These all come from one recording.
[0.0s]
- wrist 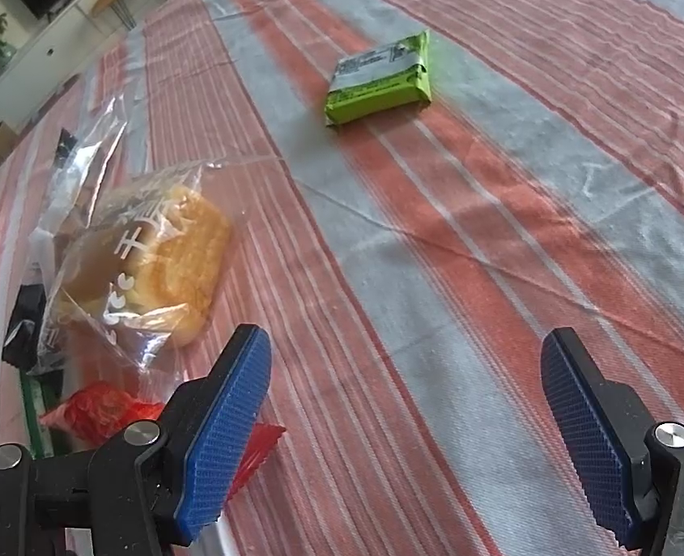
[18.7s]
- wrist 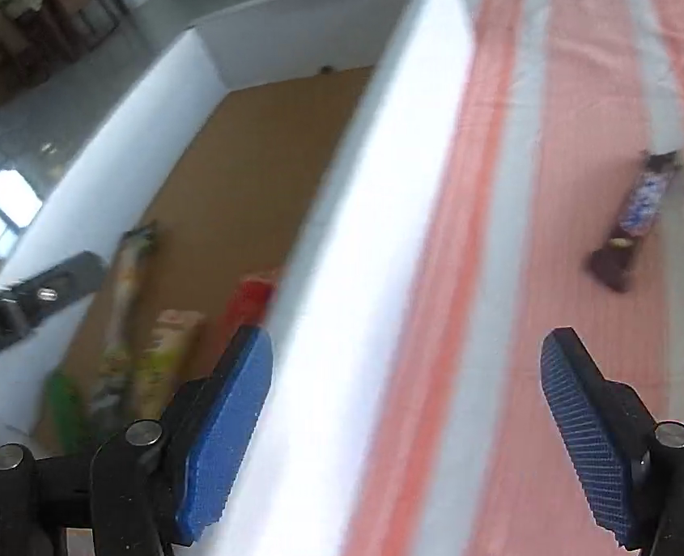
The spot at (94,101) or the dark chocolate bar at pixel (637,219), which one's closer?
the dark chocolate bar at pixel (637,219)

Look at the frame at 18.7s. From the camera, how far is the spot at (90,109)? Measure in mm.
around 2493 mm

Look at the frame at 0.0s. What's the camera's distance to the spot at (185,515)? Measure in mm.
around 71 mm

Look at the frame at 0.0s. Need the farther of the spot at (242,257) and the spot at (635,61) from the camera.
the spot at (242,257)

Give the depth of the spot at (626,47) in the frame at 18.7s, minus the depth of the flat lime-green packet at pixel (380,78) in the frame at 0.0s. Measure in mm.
107 mm

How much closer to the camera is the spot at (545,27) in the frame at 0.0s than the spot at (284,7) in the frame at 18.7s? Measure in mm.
221 mm

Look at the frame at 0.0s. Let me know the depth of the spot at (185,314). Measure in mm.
around 203 mm

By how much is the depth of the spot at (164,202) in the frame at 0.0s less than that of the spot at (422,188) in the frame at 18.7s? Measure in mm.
95 mm

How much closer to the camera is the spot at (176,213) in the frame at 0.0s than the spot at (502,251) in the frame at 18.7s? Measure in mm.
78 mm

